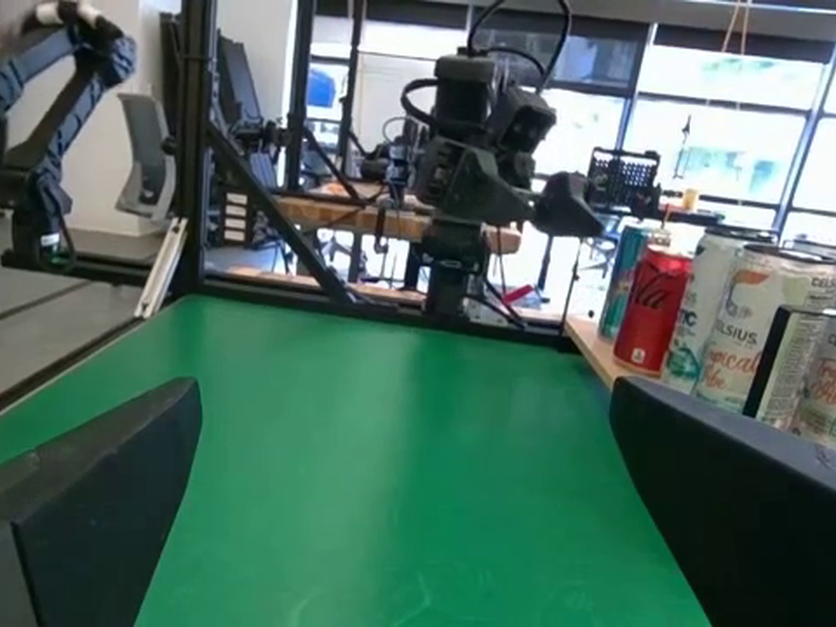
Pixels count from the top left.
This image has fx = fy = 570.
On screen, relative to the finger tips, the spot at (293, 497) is lower.
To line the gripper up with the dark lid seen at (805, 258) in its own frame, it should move 31.7cm to the right and 5.3cm down.
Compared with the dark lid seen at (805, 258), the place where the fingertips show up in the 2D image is lower.
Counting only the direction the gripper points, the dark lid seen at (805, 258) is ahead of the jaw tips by 31.3cm.
